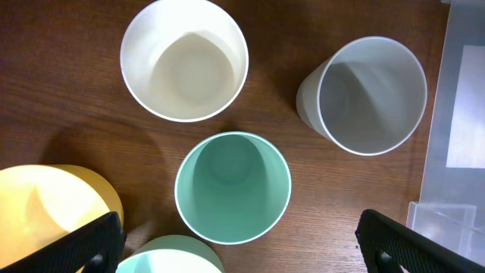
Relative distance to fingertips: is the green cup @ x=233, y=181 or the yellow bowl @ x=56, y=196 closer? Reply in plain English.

Closest is the green cup.

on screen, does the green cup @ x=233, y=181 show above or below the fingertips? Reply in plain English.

In the picture, the green cup @ x=233, y=181 is above the fingertips.

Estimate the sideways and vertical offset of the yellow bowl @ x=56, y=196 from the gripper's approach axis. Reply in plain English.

Shift 18.1 cm left and 8.4 cm down.

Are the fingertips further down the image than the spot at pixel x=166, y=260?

No.

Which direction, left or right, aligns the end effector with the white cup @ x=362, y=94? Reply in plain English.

I'd say right.

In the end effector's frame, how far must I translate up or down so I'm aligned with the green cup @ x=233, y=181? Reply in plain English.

It's 7.5 cm down.

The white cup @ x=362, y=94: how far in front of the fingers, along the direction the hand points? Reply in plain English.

14.9 cm more.

